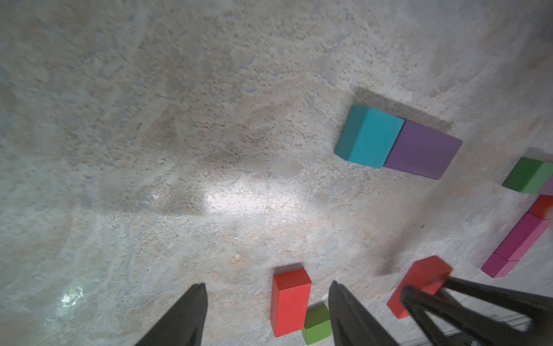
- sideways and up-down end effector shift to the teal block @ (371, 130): right: 59 mm, up: 62 mm
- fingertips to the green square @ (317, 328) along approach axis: 46 mm
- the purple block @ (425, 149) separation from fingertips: 128 mm
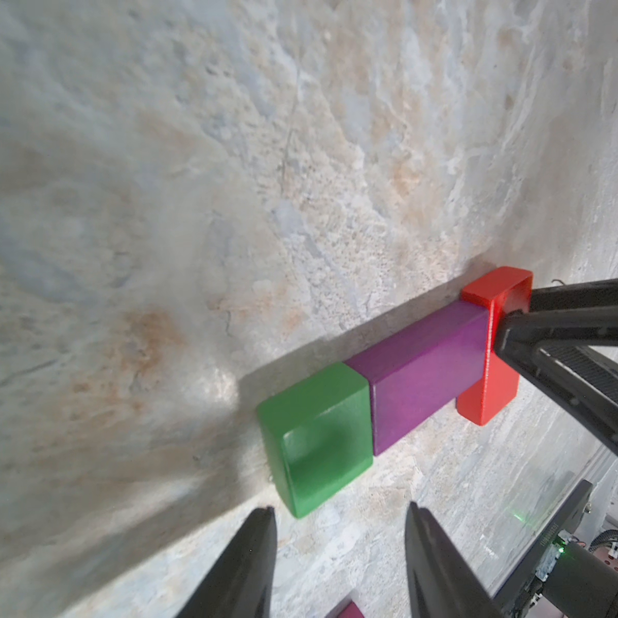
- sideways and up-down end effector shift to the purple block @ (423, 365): right: 25 mm, up: 29 mm
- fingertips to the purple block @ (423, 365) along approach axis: 27 mm
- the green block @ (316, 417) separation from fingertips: 31 mm
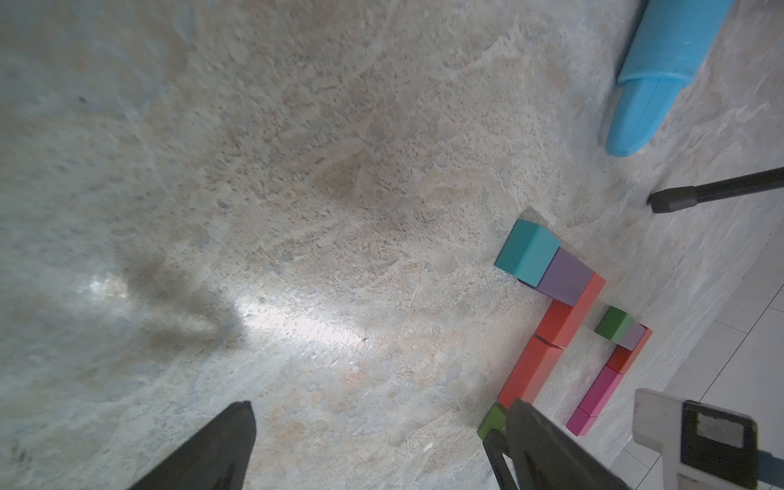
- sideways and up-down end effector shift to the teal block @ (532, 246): right: 84 mm, up: 23 mm
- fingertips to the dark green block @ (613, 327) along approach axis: 147 mm
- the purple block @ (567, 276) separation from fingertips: 156 mm
